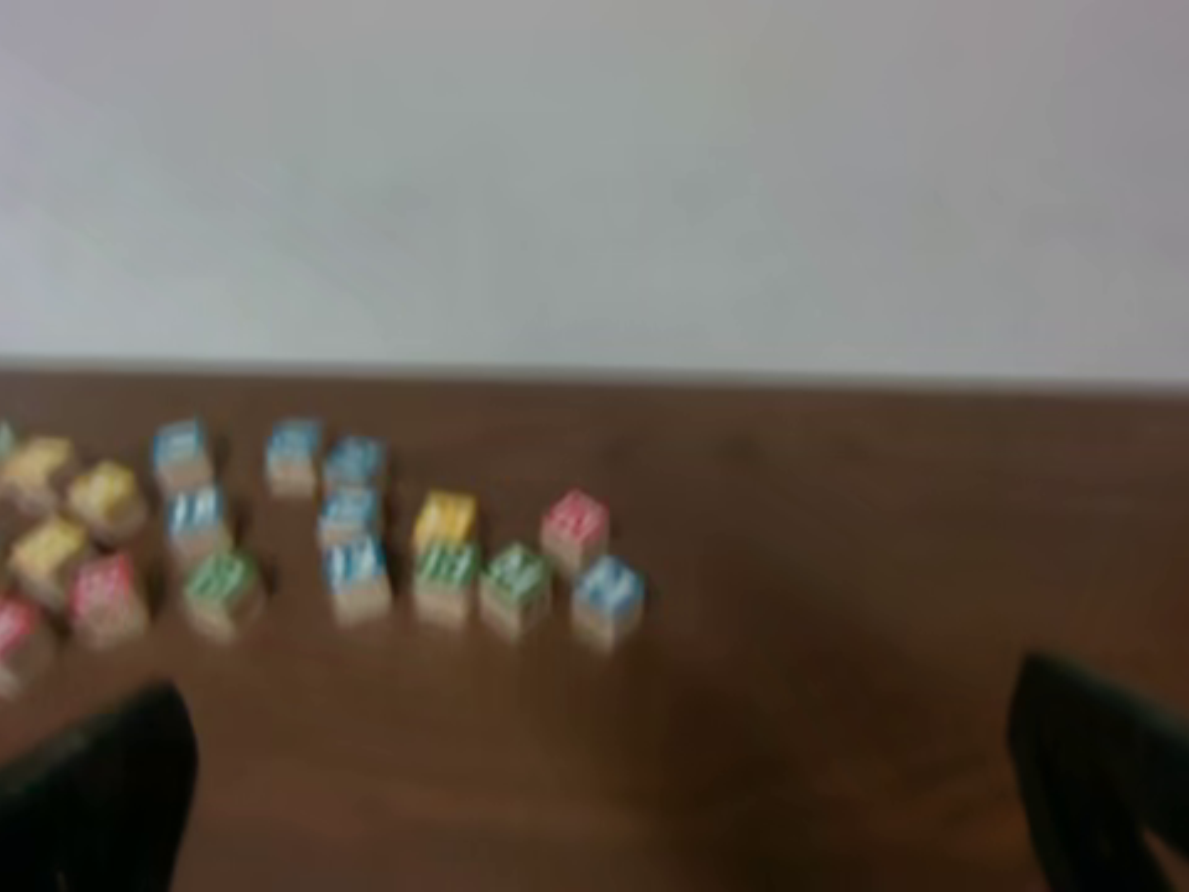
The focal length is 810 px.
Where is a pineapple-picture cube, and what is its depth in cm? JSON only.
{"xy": [449, 561], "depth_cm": 44.9}
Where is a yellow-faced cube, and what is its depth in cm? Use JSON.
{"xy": [449, 511], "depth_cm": 47.7}
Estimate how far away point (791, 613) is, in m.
0.462
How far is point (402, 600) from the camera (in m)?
0.466
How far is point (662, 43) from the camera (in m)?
0.476
